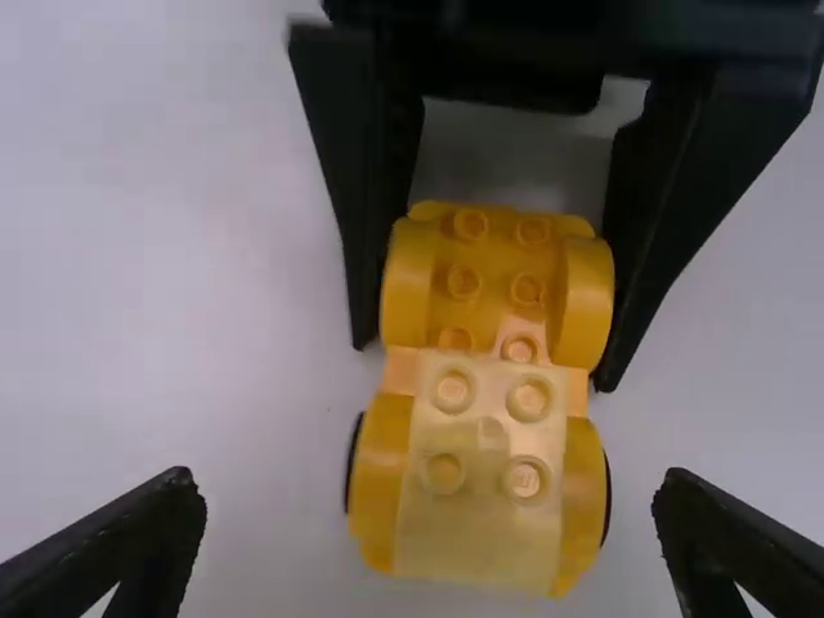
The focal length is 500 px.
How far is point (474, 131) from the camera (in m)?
0.164
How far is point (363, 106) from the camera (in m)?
0.106
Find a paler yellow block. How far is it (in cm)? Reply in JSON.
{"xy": [479, 479], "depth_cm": 10.5}
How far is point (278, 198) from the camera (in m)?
0.160
